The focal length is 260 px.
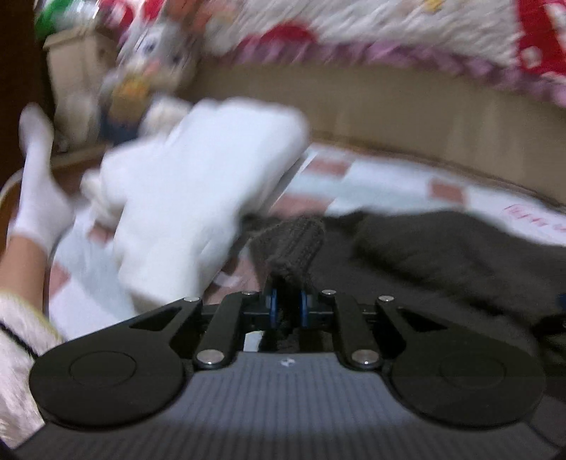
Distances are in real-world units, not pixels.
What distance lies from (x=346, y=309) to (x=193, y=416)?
2.57 inches

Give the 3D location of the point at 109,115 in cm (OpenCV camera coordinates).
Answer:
(-38.9, -24.2, 45.3)

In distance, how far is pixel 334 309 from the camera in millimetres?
96

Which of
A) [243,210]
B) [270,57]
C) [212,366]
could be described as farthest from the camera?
[270,57]

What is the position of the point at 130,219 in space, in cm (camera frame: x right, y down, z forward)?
(-15.6, -0.5, 23.5)

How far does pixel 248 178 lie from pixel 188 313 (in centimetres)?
23.5

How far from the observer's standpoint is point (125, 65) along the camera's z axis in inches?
18.03

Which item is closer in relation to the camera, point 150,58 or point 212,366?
point 212,366

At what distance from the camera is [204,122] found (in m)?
0.384

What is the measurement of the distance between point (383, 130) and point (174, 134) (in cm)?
40.1

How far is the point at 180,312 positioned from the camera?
8.5 cm

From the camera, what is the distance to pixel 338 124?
541 mm

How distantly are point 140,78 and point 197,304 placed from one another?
1.922ft

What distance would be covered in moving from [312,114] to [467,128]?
0.336 meters

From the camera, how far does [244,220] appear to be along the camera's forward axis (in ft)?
0.945

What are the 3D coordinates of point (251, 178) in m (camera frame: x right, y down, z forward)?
(-0.040, -0.054, 0.307)

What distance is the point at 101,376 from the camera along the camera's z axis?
0.045m

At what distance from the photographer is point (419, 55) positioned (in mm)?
357

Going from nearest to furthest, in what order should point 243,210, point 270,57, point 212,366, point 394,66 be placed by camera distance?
point 212,366 < point 243,210 < point 394,66 < point 270,57

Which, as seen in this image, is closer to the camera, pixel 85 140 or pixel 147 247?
pixel 147 247

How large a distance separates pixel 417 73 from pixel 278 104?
1.046ft

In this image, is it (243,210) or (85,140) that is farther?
(85,140)

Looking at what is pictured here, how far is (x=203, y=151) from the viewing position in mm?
316
